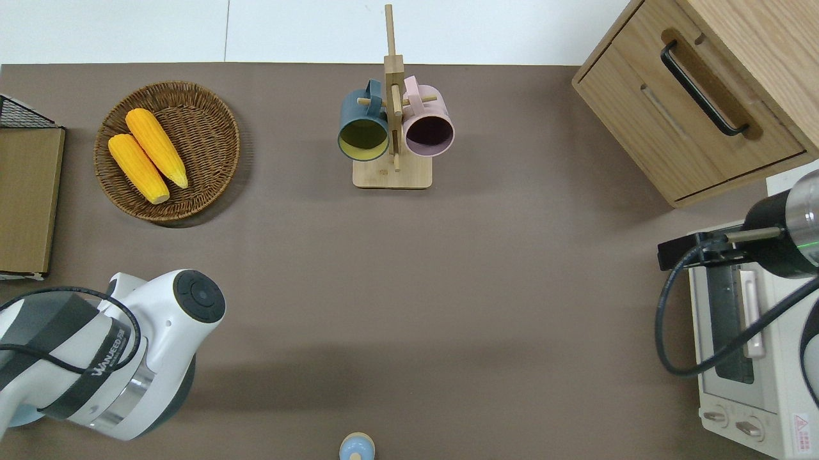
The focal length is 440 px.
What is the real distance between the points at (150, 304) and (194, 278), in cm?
5.0
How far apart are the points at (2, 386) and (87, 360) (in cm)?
5.8
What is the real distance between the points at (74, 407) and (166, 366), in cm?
7.9
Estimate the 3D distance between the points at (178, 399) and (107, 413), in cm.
6.5
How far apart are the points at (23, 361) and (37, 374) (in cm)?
1.6
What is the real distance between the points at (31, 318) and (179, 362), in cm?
13.4
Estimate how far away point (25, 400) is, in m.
0.387
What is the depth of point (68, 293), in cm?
42.1
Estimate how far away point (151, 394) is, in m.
0.440
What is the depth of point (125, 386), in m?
0.424
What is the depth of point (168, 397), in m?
0.452
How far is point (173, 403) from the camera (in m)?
0.459
